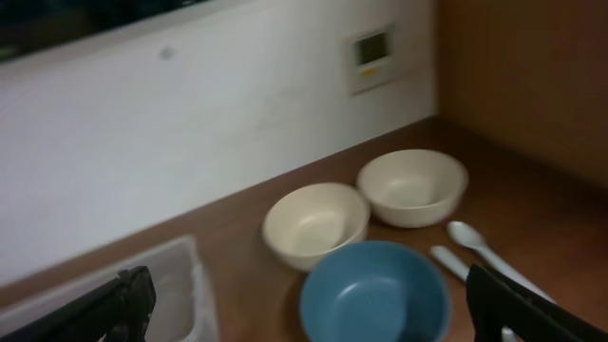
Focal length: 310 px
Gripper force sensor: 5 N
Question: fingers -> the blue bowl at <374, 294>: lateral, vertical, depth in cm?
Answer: right: 9.9 cm / down: 25.8 cm / forward: 23.9 cm

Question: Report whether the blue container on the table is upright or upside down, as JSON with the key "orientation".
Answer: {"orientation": "upright"}

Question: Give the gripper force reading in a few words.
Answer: 5 N

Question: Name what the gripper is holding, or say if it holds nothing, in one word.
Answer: Nothing

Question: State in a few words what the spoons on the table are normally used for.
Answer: Eating or stirring food

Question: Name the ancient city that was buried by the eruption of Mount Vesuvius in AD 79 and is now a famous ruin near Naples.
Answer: Pompeii

